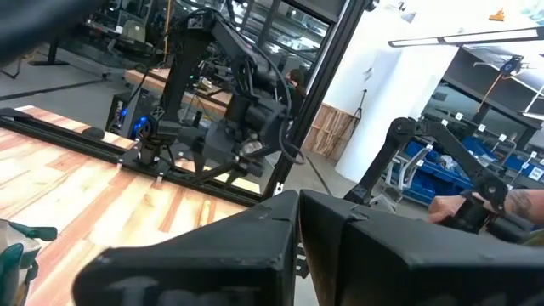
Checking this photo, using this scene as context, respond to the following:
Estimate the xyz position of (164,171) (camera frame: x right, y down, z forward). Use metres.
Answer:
(-0.312, 0.044, 0.785)

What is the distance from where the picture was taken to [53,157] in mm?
662

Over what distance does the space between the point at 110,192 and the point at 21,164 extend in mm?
188

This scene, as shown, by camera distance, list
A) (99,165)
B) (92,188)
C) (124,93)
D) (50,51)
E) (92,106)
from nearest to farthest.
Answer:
(92,188) < (99,165) < (124,93) < (92,106) < (50,51)

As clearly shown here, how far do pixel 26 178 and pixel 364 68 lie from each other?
4.72 m

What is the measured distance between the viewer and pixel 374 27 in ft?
14.38

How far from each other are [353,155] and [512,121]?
2696mm

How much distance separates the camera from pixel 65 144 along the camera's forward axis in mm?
719

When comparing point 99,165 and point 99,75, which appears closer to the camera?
point 99,165

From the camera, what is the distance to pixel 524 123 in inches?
178.78

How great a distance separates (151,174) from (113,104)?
2264 mm

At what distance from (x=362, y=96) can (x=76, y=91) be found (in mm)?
4213

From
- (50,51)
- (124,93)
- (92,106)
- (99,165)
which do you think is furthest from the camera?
(50,51)

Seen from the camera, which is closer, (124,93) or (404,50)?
(124,93)

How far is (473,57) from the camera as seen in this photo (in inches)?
175.24

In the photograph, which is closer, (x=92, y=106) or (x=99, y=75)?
(x=92, y=106)

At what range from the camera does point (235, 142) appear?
55.2 centimetres

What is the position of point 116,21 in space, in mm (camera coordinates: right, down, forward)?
(-2370, -2027, 4120)

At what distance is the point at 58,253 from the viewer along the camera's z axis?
436mm

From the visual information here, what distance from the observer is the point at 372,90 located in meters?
4.60

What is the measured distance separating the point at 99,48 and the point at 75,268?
194.42 inches

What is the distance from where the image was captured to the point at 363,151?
4781 millimetres

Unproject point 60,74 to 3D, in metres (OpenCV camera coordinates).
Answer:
(-3.005, -1.149, 3.845)
